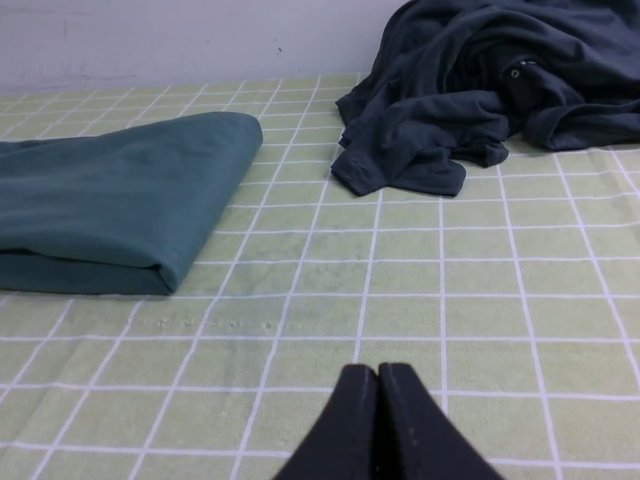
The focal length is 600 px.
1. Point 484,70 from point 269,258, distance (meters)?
I'd say 0.261 meters.
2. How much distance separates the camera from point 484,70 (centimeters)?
52.3 centimeters, roughly.
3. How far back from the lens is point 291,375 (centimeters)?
Approximately 32.1 centimeters.
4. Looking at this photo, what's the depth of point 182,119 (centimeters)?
Somewhere near 53.1 centimeters.
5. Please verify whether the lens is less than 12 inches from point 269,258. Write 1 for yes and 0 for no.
0
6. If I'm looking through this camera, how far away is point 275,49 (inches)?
About 29.2 inches from the camera.
